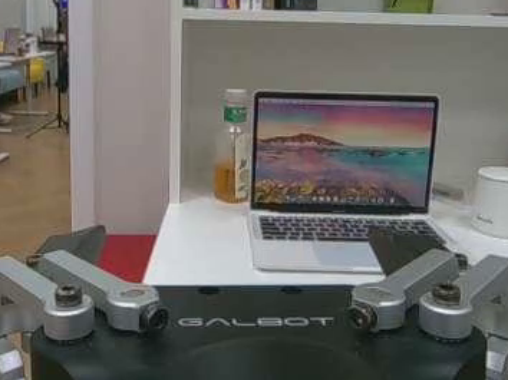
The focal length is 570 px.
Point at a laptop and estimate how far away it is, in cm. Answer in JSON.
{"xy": [342, 162], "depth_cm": 89.4}
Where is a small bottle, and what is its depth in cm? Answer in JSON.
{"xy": [233, 149], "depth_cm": 96.2}
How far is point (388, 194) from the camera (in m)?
0.903
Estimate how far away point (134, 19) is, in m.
1.165
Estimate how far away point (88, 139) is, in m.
1.198
